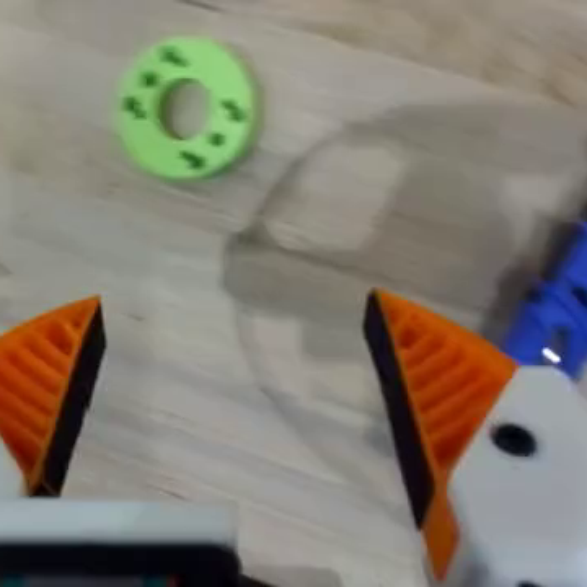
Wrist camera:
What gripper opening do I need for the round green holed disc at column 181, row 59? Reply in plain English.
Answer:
It's about 9.0 cm across.
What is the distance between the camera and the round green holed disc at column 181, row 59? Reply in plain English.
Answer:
Depth: 37.4 cm.
